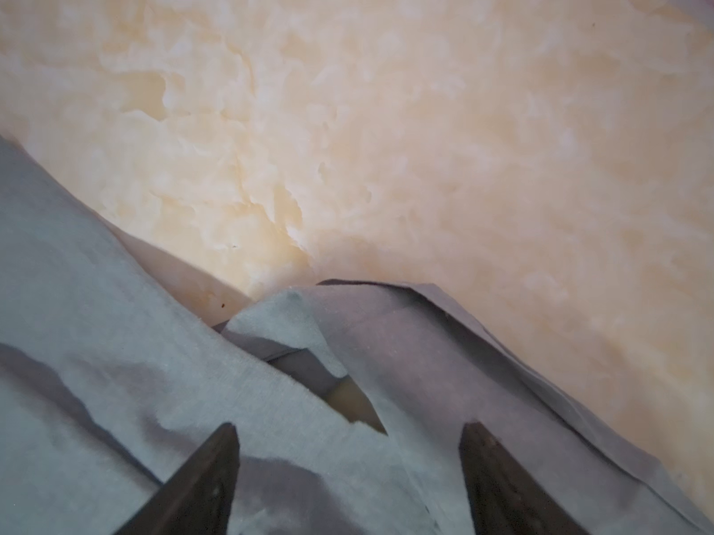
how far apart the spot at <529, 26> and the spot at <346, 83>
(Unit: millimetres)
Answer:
~113 millimetres
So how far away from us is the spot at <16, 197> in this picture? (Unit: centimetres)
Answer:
~17.9 centimetres
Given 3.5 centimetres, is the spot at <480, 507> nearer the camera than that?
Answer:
no
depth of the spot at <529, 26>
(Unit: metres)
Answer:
~0.183 metres
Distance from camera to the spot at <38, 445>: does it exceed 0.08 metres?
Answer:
yes
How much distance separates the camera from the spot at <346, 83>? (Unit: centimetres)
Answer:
~18.2 centimetres
